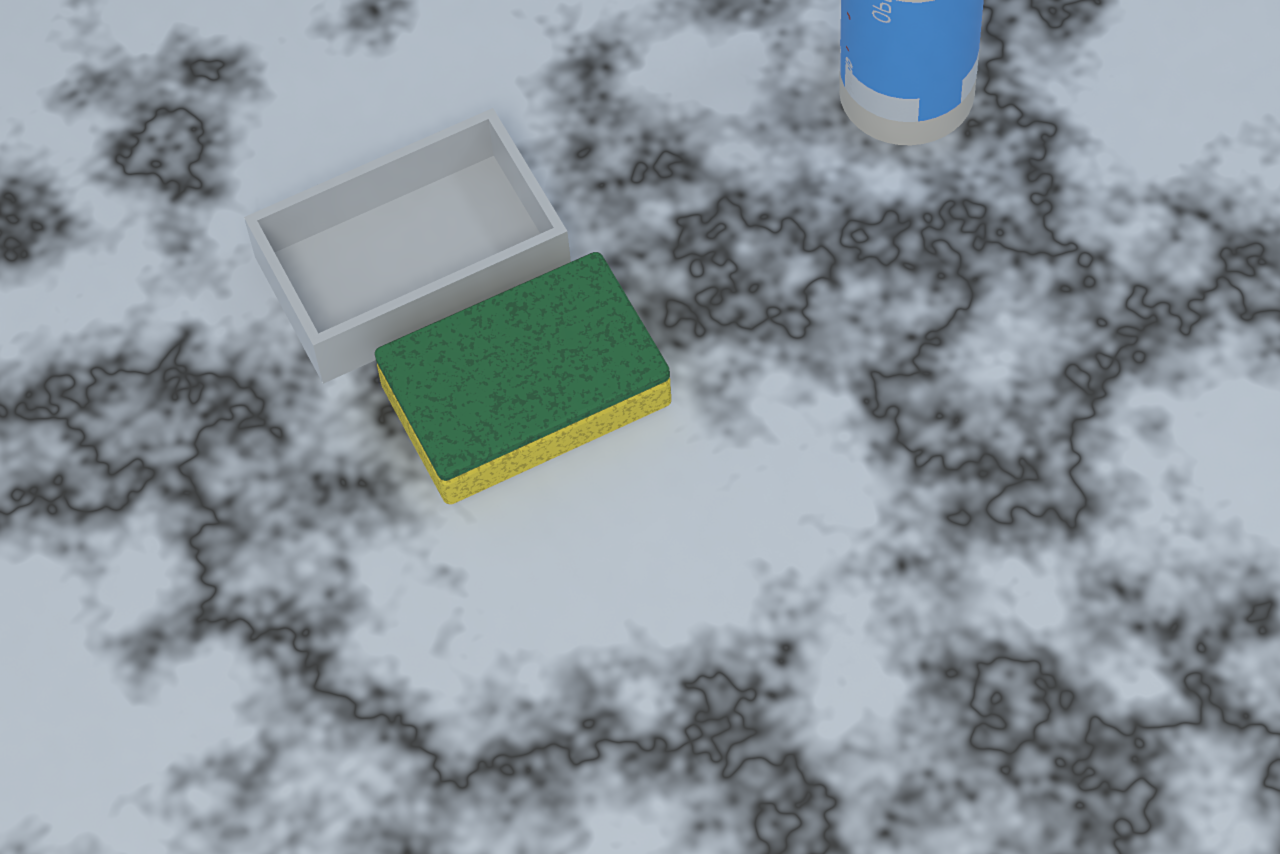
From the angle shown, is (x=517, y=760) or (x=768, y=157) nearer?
(x=517, y=760)

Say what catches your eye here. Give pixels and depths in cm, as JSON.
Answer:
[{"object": "tray", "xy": [406, 241], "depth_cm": 112.4}]

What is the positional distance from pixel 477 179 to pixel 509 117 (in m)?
0.03

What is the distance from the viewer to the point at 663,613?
1.05m

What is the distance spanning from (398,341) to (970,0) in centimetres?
23.3

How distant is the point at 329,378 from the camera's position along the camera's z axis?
1098 mm

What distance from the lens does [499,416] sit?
1.06m

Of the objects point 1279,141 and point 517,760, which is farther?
point 1279,141

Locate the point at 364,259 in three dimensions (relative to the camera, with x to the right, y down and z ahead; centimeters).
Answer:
(-10.0, -6.1, 112.1)

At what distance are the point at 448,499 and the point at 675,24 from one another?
0.726 feet

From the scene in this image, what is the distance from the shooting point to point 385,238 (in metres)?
1.12

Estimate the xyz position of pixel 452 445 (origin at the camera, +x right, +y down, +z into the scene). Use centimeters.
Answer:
(-6.4, 0.6, 105.7)

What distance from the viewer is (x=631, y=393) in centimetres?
106.7

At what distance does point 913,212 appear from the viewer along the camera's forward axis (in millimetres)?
1125

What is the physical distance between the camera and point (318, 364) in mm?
1087

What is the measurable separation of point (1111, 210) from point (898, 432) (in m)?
0.12

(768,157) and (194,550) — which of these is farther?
(768,157)

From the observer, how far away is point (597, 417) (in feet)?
3.51
